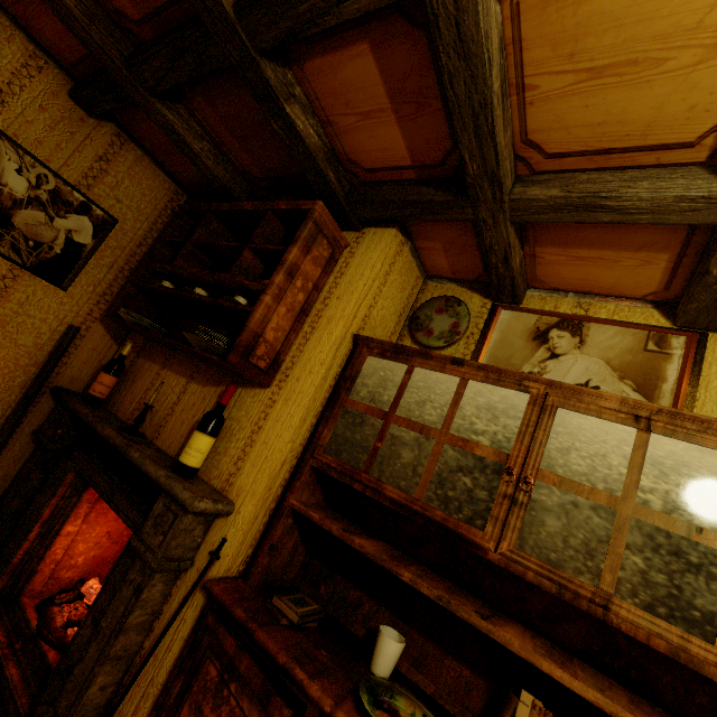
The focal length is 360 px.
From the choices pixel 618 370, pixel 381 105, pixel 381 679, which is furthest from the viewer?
pixel 618 370

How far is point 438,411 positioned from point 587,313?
1.06 meters

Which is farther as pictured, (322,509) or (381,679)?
(322,509)

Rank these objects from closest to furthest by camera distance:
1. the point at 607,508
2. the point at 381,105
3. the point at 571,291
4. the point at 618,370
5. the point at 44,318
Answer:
the point at 607,508
the point at 381,105
the point at 618,370
the point at 571,291
the point at 44,318

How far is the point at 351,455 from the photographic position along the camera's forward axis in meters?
1.58

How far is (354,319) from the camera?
186 cm

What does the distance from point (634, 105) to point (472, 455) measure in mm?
1226

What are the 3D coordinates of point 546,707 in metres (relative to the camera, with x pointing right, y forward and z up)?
(0.60, 1.14, -1.11)

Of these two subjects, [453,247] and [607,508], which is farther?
[453,247]

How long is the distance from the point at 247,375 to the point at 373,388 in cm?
61

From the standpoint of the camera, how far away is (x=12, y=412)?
227 cm

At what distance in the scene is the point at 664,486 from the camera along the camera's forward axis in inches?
43.3

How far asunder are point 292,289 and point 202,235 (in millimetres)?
1008

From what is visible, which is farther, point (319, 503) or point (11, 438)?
point (11, 438)

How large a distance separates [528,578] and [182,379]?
2012 mm

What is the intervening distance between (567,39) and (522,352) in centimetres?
129

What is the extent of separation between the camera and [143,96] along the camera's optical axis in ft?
6.03

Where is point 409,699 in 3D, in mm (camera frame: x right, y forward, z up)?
(176, 1239, -1179)

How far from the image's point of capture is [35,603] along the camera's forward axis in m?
2.04

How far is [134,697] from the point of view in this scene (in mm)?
1420

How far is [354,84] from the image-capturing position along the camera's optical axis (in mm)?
1418

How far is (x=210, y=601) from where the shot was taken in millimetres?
1436

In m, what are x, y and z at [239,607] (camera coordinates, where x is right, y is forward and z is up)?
(-0.45, 1.36, -0.95)
